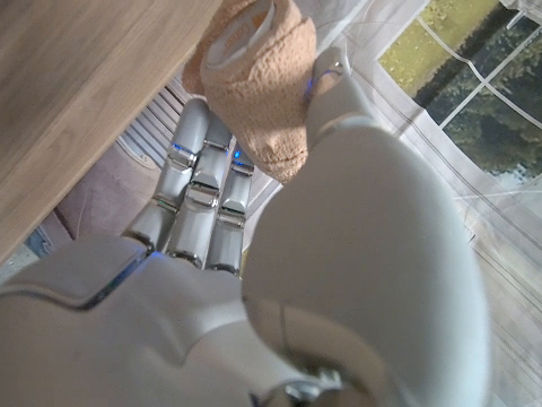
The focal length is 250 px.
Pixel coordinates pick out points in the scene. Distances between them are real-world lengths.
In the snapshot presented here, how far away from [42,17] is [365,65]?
37.2 centimetres

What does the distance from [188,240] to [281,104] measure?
0.218 feet

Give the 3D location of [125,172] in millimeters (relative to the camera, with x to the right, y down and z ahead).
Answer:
(-230, -45, 372)

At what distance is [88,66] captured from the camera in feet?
0.760

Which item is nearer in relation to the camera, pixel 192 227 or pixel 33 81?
pixel 192 227

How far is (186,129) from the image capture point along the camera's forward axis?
12.1 centimetres

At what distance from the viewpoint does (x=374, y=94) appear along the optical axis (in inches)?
15.16

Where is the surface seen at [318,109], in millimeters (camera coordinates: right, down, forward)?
(16, -31, 94)

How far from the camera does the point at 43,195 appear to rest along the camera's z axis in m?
0.308

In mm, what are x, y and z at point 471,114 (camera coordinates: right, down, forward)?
(272, -112, 388)

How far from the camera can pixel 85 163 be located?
0.335 metres

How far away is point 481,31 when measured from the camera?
0.382 meters

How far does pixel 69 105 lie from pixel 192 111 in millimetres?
217

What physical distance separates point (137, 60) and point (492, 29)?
1.509 feet

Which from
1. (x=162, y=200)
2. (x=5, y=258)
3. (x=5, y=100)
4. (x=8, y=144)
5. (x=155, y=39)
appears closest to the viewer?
(x=162, y=200)

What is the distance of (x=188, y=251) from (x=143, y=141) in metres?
0.343

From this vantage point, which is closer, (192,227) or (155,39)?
(192,227)

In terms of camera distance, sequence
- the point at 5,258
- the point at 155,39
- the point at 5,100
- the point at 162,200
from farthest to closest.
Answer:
the point at 5,258 > the point at 155,39 > the point at 5,100 > the point at 162,200

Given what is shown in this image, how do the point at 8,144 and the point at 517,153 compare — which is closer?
the point at 8,144

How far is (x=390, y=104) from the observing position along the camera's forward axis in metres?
0.385

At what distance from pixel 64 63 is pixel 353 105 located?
0.261 meters

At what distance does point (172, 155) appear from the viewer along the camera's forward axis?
0.383 ft

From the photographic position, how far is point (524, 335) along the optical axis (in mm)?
386
